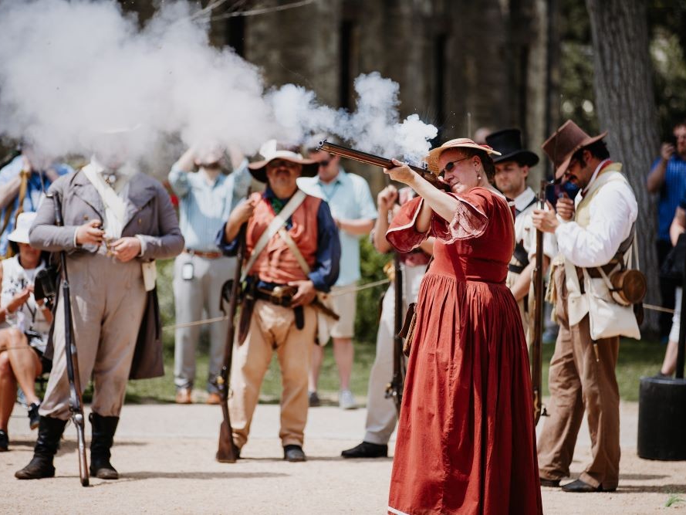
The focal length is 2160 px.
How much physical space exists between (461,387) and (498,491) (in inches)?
21.4

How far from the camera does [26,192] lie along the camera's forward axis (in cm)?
1848

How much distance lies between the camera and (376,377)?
16.4 metres

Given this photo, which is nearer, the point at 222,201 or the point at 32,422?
the point at 32,422

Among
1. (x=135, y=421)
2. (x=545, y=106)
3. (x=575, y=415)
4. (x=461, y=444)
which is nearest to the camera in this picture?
(x=461, y=444)

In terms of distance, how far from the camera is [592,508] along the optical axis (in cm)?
1275

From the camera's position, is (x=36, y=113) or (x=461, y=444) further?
(x=36, y=113)

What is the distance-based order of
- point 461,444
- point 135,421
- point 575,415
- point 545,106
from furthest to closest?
point 545,106, point 135,421, point 575,415, point 461,444

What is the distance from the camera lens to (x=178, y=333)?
21.0m

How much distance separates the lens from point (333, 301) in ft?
69.3

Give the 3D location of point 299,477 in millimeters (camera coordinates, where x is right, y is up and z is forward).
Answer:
(-293, -1465, 14414)

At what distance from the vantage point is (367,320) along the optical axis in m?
29.6

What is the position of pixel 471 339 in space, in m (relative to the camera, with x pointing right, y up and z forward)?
(0.64, -0.41, 10.77)

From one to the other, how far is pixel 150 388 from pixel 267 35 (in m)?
22.5

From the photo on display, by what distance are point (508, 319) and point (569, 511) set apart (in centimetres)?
203

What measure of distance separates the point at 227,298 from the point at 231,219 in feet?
3.17

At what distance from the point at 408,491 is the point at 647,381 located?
561cm

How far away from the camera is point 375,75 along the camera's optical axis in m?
12.8

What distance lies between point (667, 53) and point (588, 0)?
139ft

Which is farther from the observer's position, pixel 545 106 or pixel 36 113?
pixel 545 106

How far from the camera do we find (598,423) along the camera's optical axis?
13.4 m

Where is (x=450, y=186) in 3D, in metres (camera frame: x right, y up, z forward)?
(0.55, 0.37, 11.20)

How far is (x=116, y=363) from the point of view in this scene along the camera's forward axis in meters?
14.1
